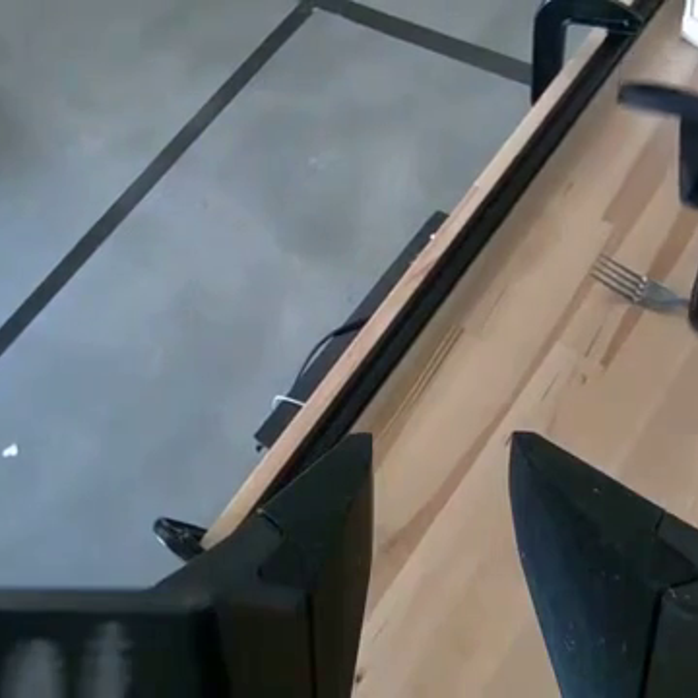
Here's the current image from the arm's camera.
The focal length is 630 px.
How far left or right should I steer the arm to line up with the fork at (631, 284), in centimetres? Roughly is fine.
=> 18 right
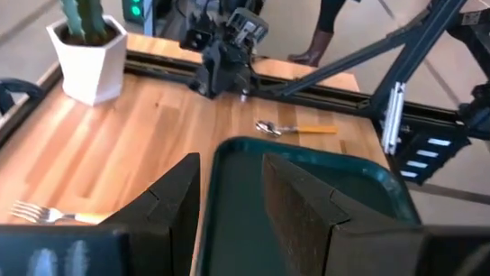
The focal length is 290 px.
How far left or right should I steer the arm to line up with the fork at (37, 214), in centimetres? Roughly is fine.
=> 27 left
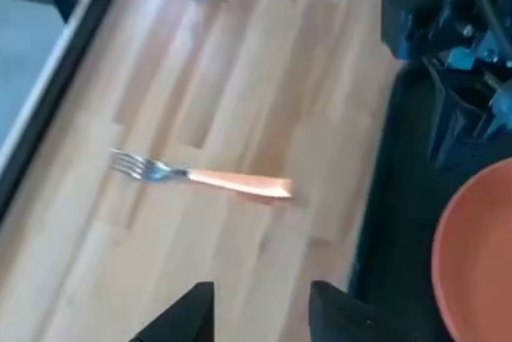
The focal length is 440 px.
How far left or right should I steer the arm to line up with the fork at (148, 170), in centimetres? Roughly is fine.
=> 10 left
